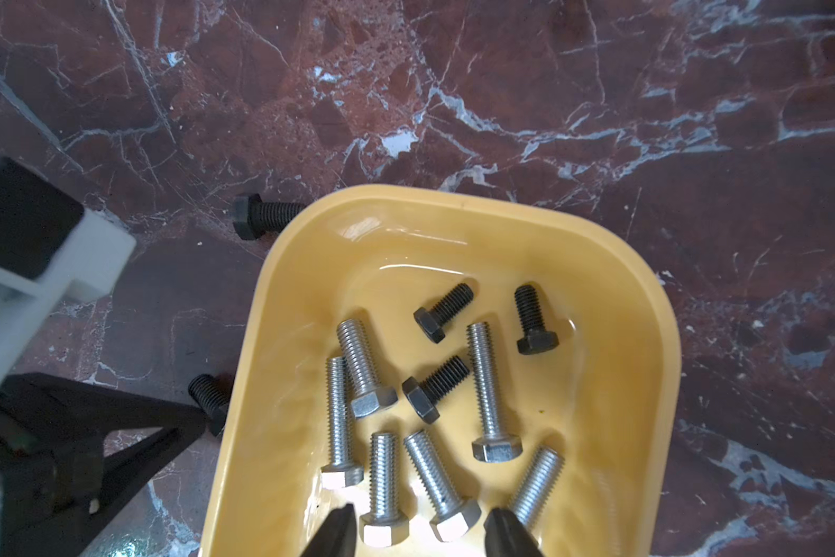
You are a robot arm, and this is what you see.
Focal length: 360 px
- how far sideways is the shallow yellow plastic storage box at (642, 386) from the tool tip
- right by 0.082 m
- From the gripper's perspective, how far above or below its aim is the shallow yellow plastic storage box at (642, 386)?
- up by 0.008 m
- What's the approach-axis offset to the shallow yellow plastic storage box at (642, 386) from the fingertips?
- 0.046 m
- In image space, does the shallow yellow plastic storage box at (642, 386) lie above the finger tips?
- yes
